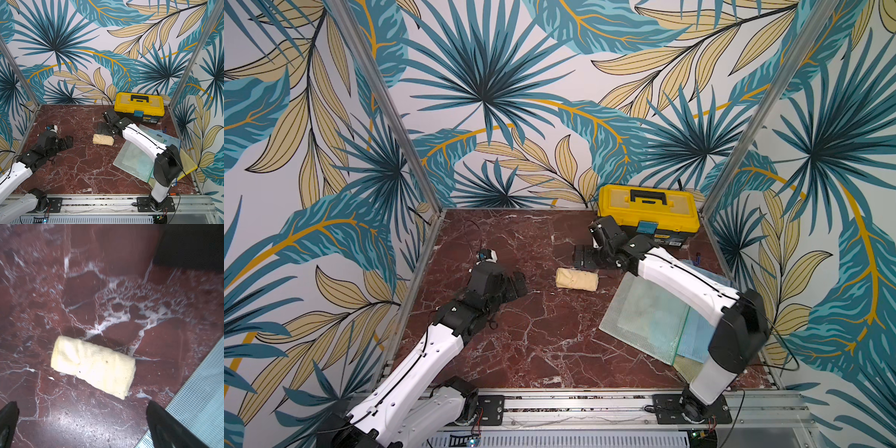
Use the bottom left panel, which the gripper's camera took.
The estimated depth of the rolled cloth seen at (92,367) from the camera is 225 millimeters.
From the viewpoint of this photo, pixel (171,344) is 267 millimeters away.
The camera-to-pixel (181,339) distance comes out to 268 millimeters.
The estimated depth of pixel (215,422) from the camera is 252 millimeters.
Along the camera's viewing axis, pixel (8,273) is 303 millimeters out.
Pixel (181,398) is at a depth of 257 millimeters.
